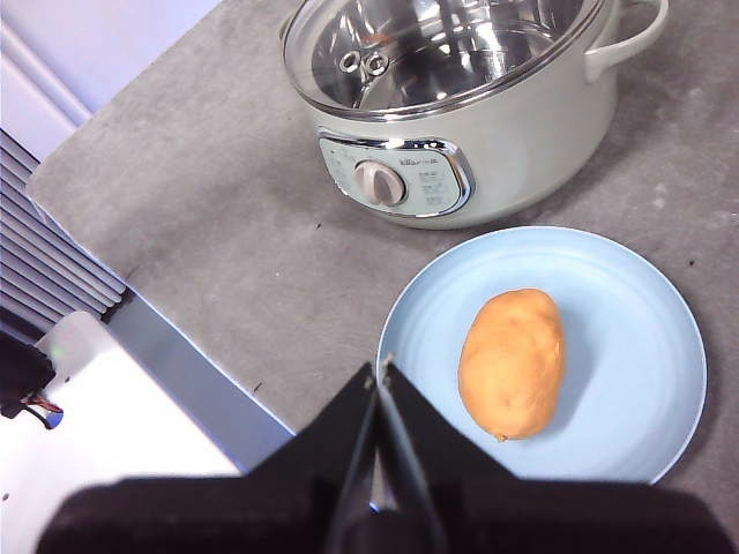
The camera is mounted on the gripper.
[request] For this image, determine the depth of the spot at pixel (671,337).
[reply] About 0.325 m from the camera.
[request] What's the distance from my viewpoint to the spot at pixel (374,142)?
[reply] It's about 0.351 m away.
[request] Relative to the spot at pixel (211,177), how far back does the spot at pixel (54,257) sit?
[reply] About 0.870 m.
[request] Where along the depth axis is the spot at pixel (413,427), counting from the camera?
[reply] Its depth is about 0.095 m.
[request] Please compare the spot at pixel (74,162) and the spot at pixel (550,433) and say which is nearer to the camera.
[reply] Should be the spot at pixel (550,433).
